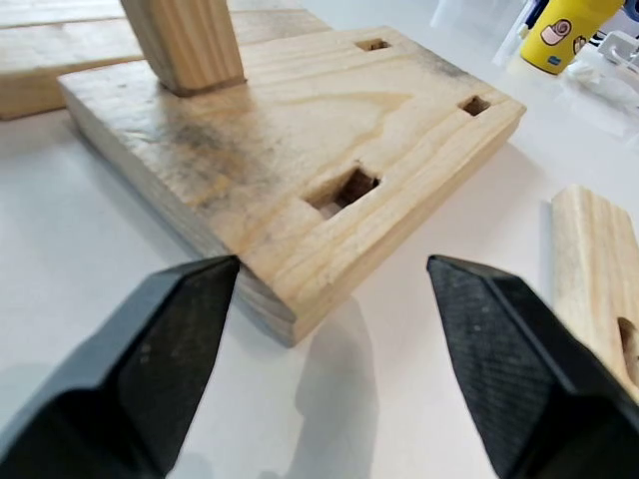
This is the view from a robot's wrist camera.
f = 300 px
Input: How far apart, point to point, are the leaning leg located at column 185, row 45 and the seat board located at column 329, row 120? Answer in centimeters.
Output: 6.3 cm or so.
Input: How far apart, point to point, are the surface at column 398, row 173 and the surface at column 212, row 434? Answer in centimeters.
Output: 11.7 cm or so.
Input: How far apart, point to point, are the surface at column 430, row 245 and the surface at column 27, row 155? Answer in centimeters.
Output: 18.0 cm or so.
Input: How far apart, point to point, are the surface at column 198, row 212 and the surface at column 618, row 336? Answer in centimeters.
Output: 16.3 cm or so.
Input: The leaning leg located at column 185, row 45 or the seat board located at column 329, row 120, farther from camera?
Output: That's the seat board.
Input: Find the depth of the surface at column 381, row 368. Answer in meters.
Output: The camera is 0.110 m from the surface at column 381, row 368.
